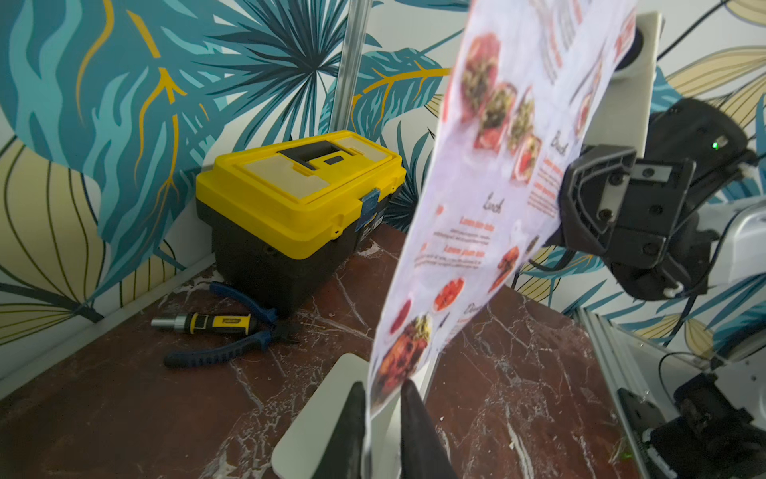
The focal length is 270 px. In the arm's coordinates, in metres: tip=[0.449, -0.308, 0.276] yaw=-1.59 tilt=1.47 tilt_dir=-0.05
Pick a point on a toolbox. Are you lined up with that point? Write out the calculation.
Toolbox: at (298, 191)
Spot straight below the gripper: (382, 390)
Gap right in the image ≈ -0.087 m
Gap up in the image ≈ 0.258 m
Image right, in the arm's axes = (cos(yaw), sin(yaw)) = (cos(-1.59), sin(-1.59)) = (-0.019, -1.000)
Image up, in the arm's axes = (-sin(yaw), cos(yaw)) = (1.000, -0.019)
Move = gap right * image right + gap up * image up = -0.087 * (-0.019, -1.000) + 0.258 * (1.000, -0.019) = (0.260, 0.082) m
Goal = tip + move = (0.449, -0.308) + (0.260, 0.082) = (0.709, -0.226) m
Distance to move = sqrt(0.260^2 + 0.082^2) = 0.273 m
Lined up (within 0.02 m)? 0.273 >= 0.02, so no
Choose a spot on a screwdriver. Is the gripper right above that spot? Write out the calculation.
Screwdriver: at (207, 322)
Spot straight below the gripper: (382, 390)
Gap right in the image ≈ -0.160 m
Gap up in the image ≈ 0.178 m
Image right, in the arm's axes = (cos(yaw), sin(yaw)) = (cos(-1.59), sin(-1.59)) = (-0.019, -1.000)
Image up, in the arm's axes = (-sin(yaw), cos(yaw)) = (1.000, -0.019)
Move = gap right * image right + gap up * image up = -0.160 * (-0.019, -1.000) + 0.178 * (1.000, -0.019) = (0.181, 0.157) m
Goal = tip + move = (0.449, -0.308) + (0.181, 0.157) = (0.630, -0.151) m
Distance to move = sqrt(0.181^2 + 0.157^2) = 0.240 m
Lined up (within 0.02 m)? 0.240 >= 0.02, so no
